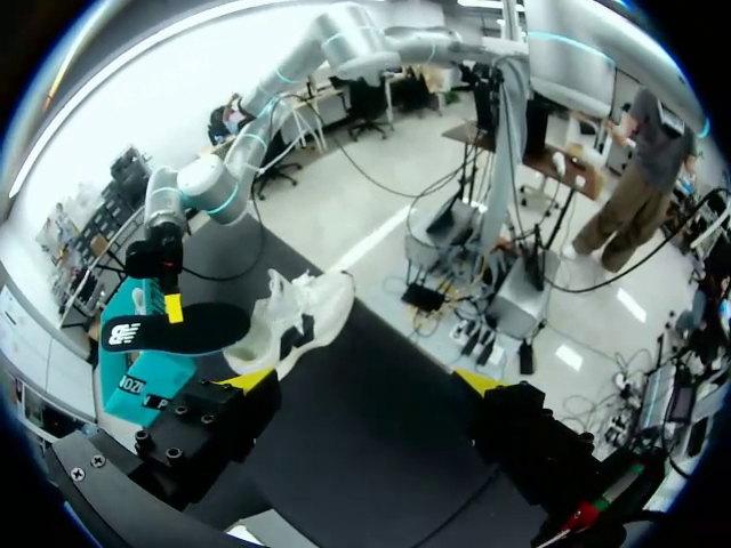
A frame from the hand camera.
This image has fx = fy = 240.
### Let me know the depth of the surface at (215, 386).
It's about 70 millimeters away.

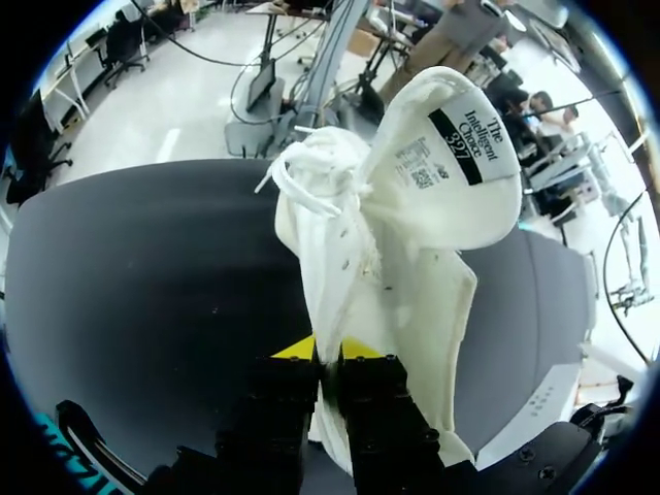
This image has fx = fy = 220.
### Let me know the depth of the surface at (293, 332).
It's about 169 millimeters away.

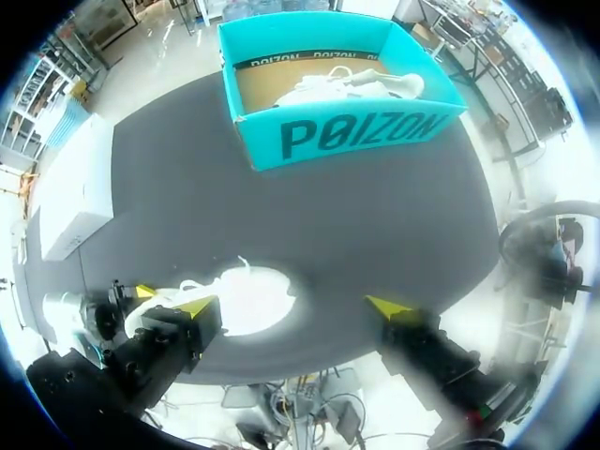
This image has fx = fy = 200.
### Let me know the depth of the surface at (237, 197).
It's about 331 millimeters away.

